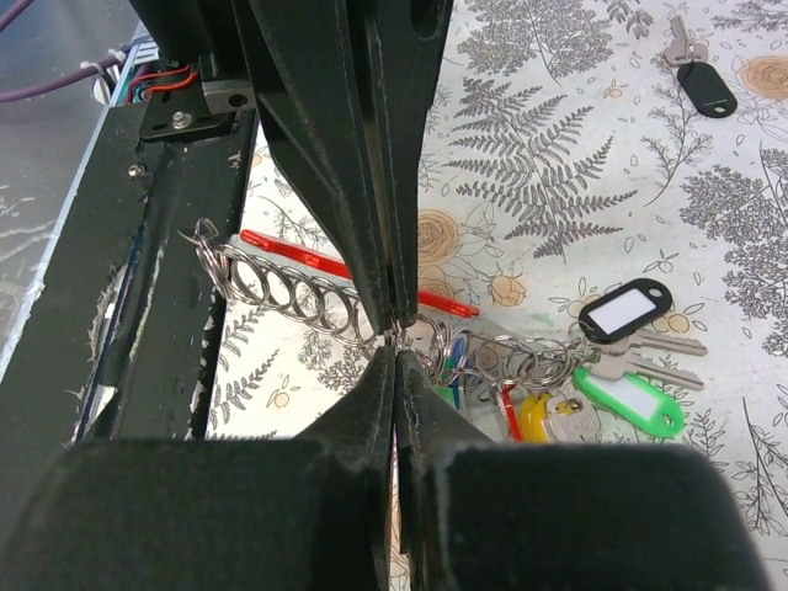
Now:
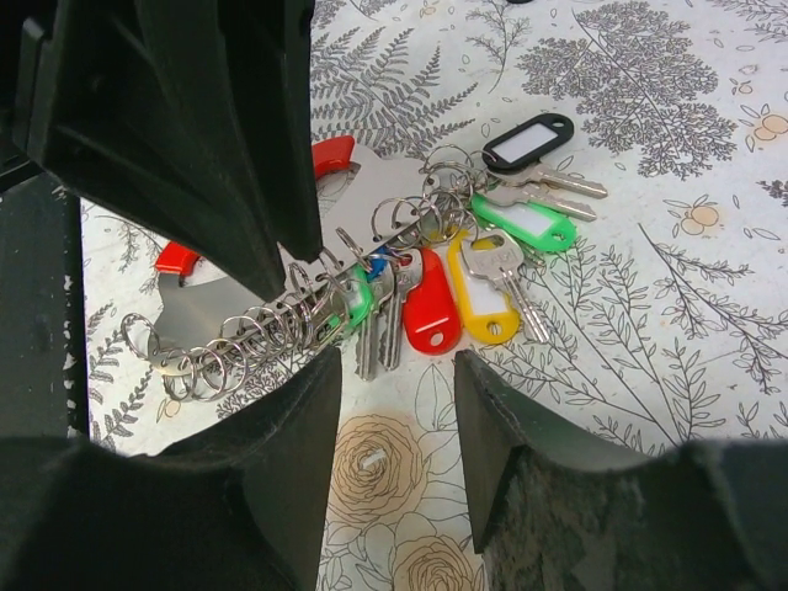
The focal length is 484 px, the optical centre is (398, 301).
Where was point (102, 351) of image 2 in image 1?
[237, 325]
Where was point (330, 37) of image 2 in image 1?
[511, 88]
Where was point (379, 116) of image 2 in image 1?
[533, 191]
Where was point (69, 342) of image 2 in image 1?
[213, 306]
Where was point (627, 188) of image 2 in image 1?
[745, 358]
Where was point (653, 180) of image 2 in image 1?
[774, 359]
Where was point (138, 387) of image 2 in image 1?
[259, 369]
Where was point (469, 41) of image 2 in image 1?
[644, 141]
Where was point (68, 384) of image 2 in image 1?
[204, 344]
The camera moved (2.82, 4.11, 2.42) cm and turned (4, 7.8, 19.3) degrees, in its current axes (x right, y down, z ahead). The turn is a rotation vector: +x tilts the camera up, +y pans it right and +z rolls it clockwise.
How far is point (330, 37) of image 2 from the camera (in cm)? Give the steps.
Match in image 1: (511, 88)
Lens distortion: small
With the camera's turn undone = (511, 88) rotated by (-4, -7.8, -19.3) degrees = (375, 116)
Shift in y = 116 - 37 = 79 px
Pixels from centre = 116 - 301 = -185 px
Depth = (focal length * move down - pixels from centre * move ahead) / shift = (484 * 4.11 - (-185) * 2.42) / 79 = (1989.24 - (-447.7)) / 79 = 2436.94 / 79 = 30.8 cm
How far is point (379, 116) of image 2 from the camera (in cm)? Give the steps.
Match in image 1: (533, 191)
Lens distortion: small
With the camera's turn undone = (533, 191) rotated by (-4, -7.8, -19.3) degrees = (428, 202)
Shift in y = 202 - 116 = 86 px
Pixels from centre = 202 - 301 = -99 px
Depth = (focal length * move down - pixels from centre * move ahead) / shift = (484 * 4.11 - (-99) * 2.42) / 86 = (1989.24 - (-239.58)) / 86 = 2228.82 / 86 = 25.9 cm
